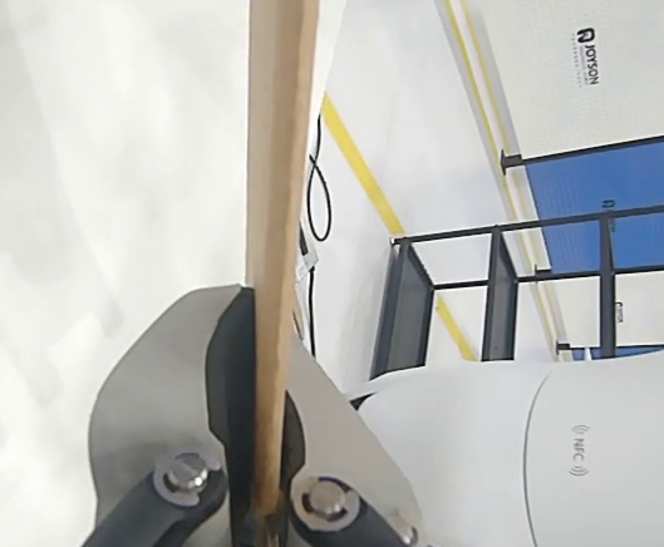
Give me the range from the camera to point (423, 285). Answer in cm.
243.0 centimeters
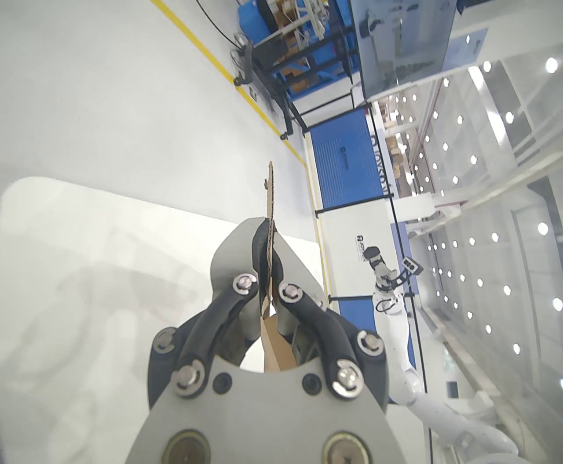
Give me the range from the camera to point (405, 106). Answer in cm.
413.6 centimeters
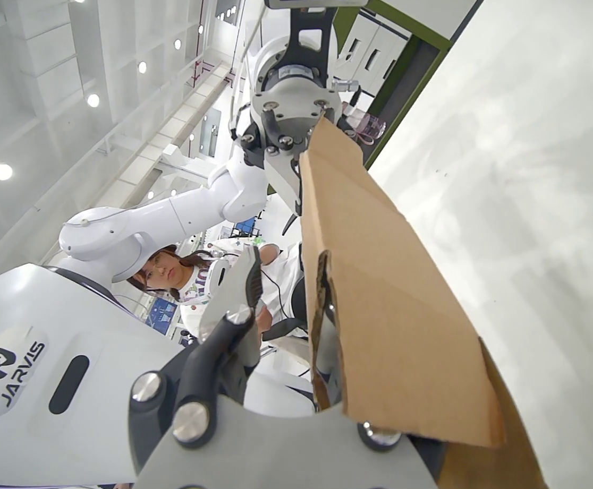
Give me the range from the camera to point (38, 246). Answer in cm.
397.6 centimeters
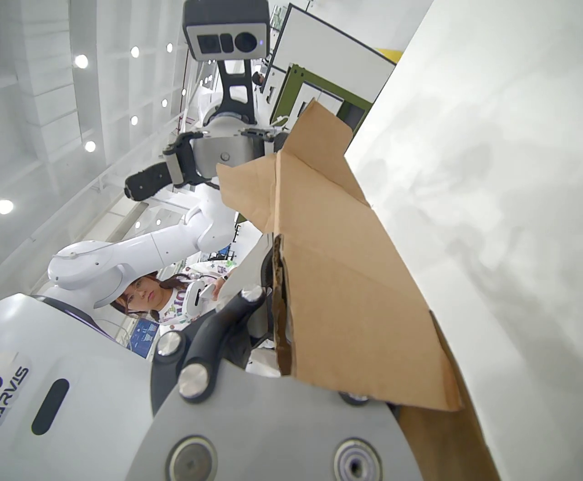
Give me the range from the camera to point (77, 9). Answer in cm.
305.8 centimeters
